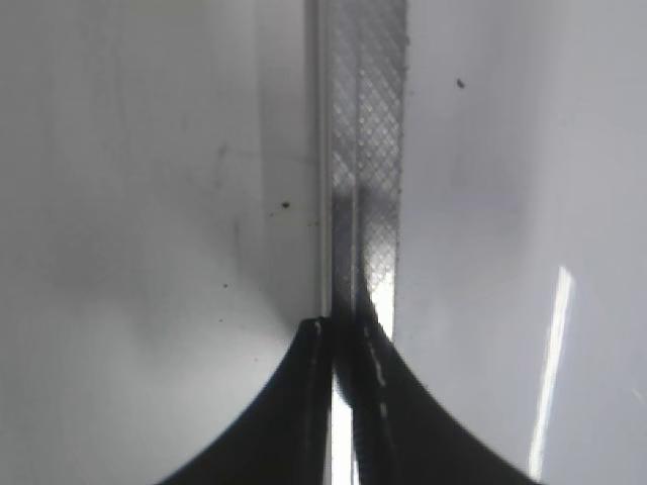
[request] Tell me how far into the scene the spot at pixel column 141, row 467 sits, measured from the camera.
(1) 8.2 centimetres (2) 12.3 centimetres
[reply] (2) 12.3 centimetres
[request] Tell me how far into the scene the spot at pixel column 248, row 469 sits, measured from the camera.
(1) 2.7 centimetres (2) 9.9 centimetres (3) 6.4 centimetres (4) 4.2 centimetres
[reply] (3) 6.4 centimetres
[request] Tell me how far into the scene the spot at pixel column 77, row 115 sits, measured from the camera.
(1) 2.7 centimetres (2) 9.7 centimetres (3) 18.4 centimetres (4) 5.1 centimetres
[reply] (2) 9.7 centimetres
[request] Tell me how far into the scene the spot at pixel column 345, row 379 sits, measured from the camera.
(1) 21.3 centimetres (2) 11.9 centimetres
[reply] (2) 11.9 centimetres
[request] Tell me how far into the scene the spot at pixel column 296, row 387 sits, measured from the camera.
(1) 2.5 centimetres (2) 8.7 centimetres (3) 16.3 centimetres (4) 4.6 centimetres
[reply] (2) 8.7 centimetres
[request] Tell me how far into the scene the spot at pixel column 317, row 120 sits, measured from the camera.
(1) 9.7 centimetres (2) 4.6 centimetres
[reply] (1) 9.7 centimetres
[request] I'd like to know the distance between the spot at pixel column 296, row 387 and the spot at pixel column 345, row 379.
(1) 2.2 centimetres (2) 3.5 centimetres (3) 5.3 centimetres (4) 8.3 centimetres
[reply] (2) 3.5 centimetres
